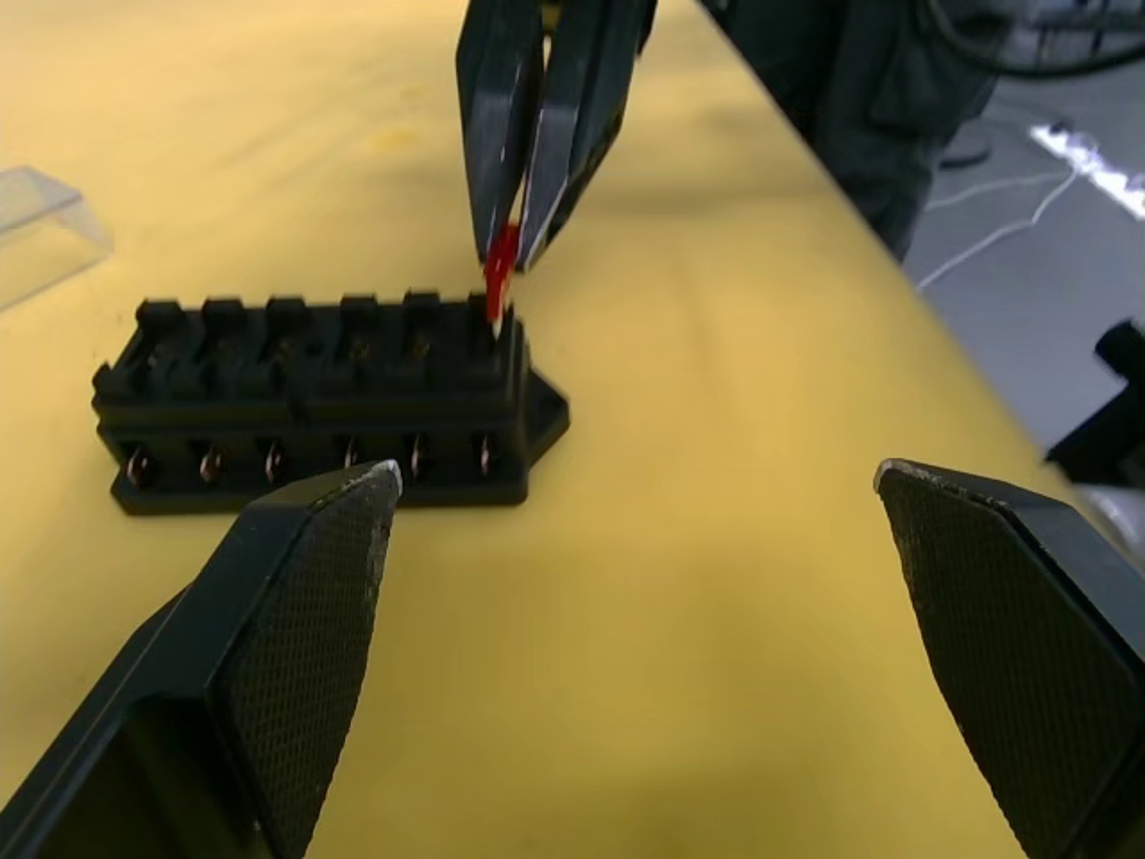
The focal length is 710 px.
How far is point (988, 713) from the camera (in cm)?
7.6
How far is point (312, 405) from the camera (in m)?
0.141
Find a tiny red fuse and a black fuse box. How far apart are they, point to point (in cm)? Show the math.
Tiny red fuse: at (503, 251), depth ≈ 13.9 cm
Black fuse box: at (228, 401), depth ≈ 14.1 cm
Difference across the image ≈ 6.3 cm
Depth difference = 14.1 − 13.9 = 0.2 cm
Straight-line distance = √(difference across the image² + depth difference²) = √(6.3² + 0.2²) = 6.3 cm
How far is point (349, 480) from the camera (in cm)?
8.7
